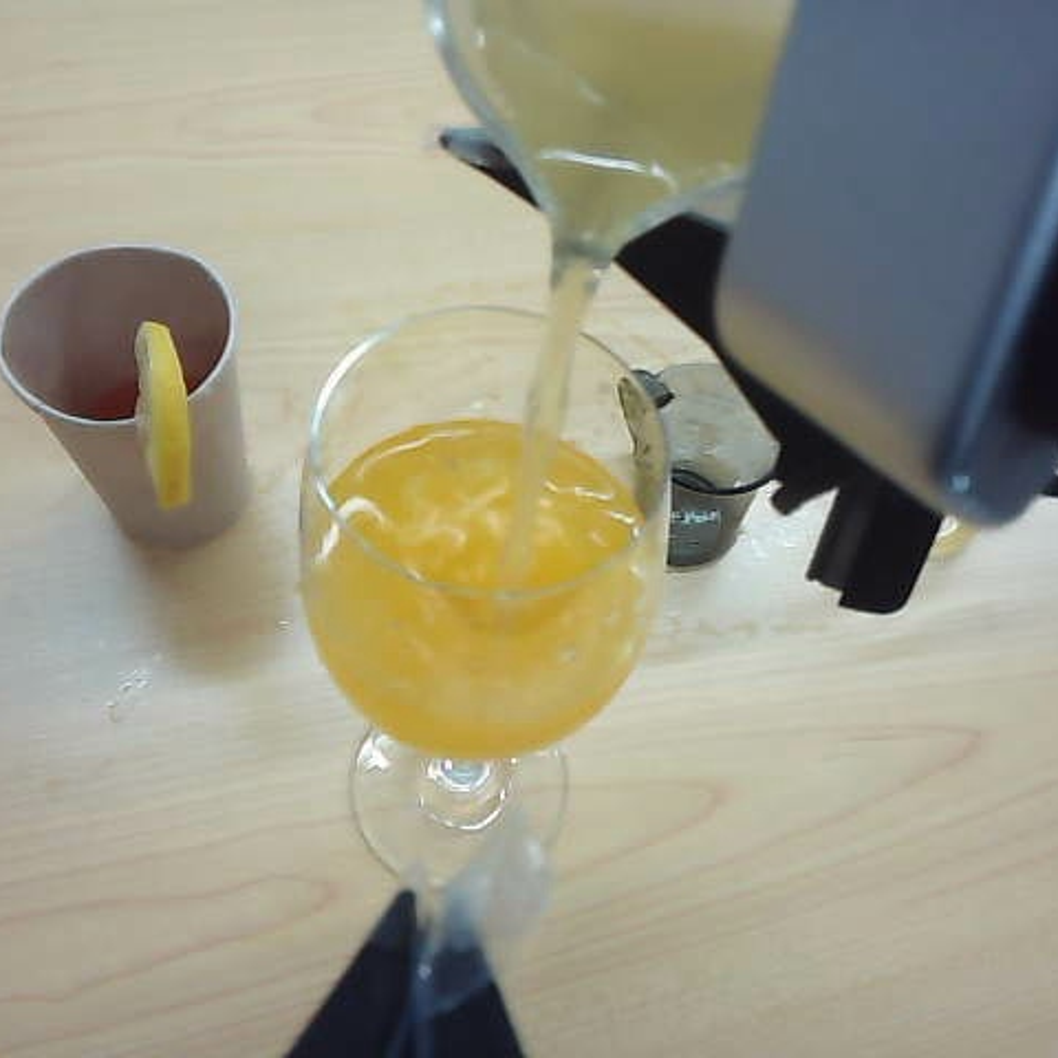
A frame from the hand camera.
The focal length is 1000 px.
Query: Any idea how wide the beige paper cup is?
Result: 2.7 inches
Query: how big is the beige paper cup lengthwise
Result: 4.0 inches
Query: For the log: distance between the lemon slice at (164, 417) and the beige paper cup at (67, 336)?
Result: 4.0 inches
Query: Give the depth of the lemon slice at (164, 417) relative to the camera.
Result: 10.7 inches
